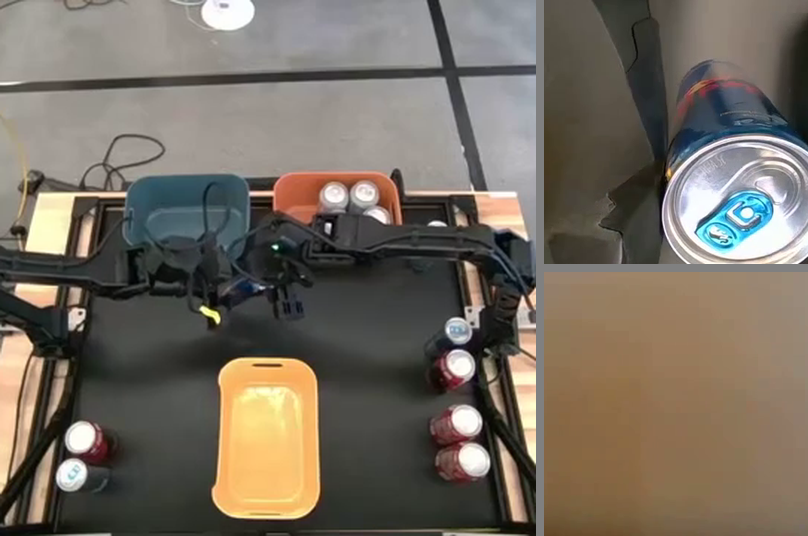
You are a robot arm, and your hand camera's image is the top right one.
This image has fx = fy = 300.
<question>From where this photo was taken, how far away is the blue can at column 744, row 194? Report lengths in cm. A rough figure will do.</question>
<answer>8 centimetres</answer>
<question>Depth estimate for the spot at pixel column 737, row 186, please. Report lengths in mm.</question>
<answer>85 millimetres</answer>
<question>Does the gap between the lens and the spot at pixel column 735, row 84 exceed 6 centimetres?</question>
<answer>yes</answer>
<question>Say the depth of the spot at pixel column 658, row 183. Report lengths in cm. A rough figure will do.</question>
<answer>9 centimetres</answer>
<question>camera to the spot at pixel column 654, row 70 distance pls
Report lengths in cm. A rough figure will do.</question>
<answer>9 centimetres</answer>
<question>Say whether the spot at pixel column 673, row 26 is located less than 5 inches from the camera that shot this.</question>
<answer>no</answer>
